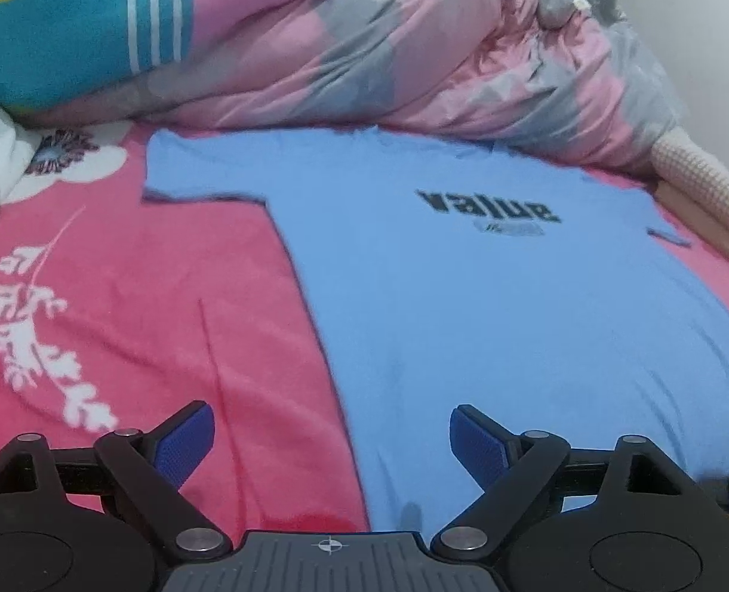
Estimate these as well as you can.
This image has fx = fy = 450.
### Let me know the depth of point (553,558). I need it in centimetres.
Roughly 5.7 centimetres.

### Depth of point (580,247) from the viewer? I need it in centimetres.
43.5 centimetres from the camera.

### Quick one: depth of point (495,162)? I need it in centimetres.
Close to 60.3 centimetres.

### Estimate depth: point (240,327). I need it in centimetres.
That's 25.1 centimetres.

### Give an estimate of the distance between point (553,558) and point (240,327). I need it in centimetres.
Approximately 22.0 centimetres.

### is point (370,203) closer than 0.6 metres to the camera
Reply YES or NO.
YES.

